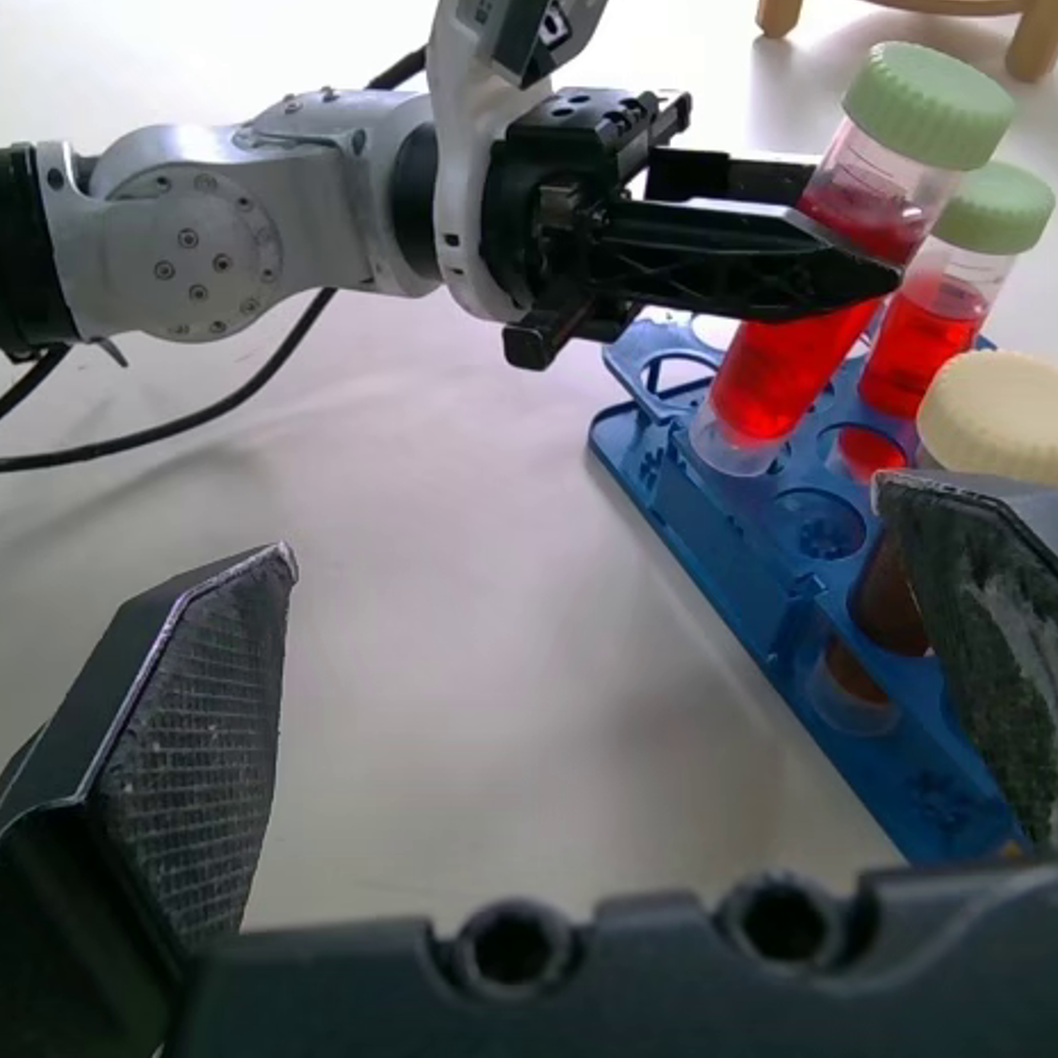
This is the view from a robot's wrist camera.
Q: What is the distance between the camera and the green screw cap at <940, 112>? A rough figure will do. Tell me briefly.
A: 19 centimetres.
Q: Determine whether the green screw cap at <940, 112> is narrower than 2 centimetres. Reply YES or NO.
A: NO
